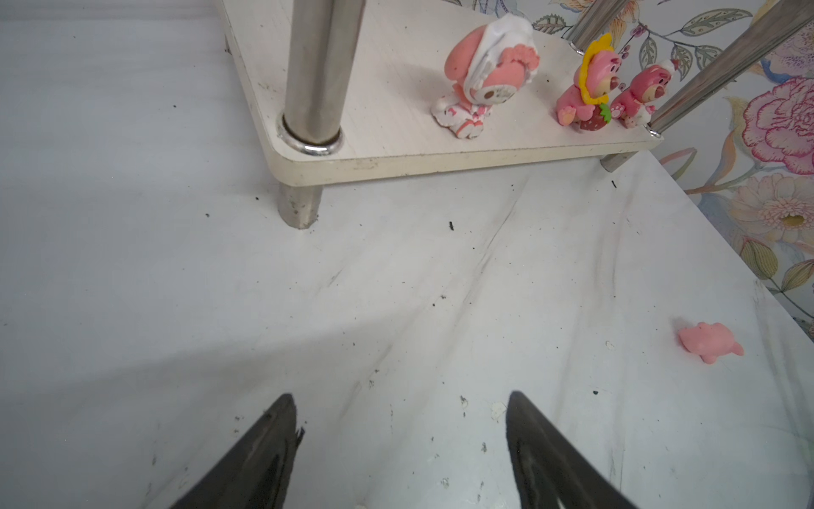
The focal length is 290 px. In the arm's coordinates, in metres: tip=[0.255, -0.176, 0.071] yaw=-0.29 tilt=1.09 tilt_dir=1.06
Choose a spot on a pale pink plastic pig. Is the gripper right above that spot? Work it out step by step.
Pale pink plastic pig: at (708, 340)
Spot straight below the gripper: (351, 425)
Offset right in the picture ≈ 0.335 m
Offset up in the picture ≈ 0.068 m
Picture right, in the arm's axes = (cos(yaw), sin(yaw)) = (cos(-0.29), sin(-0.29)) = (0.958, -0.286)
Picture up, in the arm's axes = (-sin(yaw), cos(yaw)) = (0.286, 0.958)
Move = offset right * picture right + offset up * picture up = 0.335 * (0.958, -0.286) + 0.068 * (0.286, 0.958) = (0.340, -0.031) m
Goal = tip + move = (0.255, -0.176) + (0.340, -0.031) = (0.595, -0.207) m
Distance to move = sqrt(0.340^2 + (-0.031)^2) = 0.341 m
Lined up (within 0.02 m)? 0.341 >= 0.02, so no
